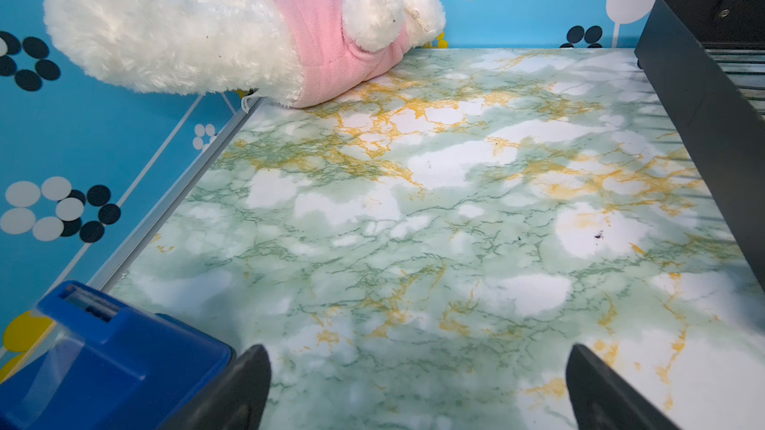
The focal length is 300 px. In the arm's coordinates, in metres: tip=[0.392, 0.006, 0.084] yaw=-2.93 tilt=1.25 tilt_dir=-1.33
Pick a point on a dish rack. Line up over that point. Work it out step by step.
Dish rack: pixel (731, 50)
Spot straight below the gripper: (422, 414)
Error right in the image ≈ 0.313 m
Error up in the image ≈ 0.272 m
Image right, in the arm's axes = (cos(yaw), sin(yaw)) = (cos(-2.93), sin(-2.93)) = (-0.978, -0.210)
Image up, in the arm's axes = (-sin(yaw), cos(yaw)) = (0.210, -0.978)
Move = error right × image right + error up × image up = 0.313 × (-0.978, -0.210) + 0.272 × (0.210, -0.978) = (-0.249, -0.332) m
New position = tip + move = (0.392, 0.006) + (-0.249, -0.332) = (0.143, -0.326) m
Distance to move = √((-0.249)² + (-0.332)²) = 0.415 m
Lined up before moving (within 0.02 m)? 0.415 ≥ 0.02, so no
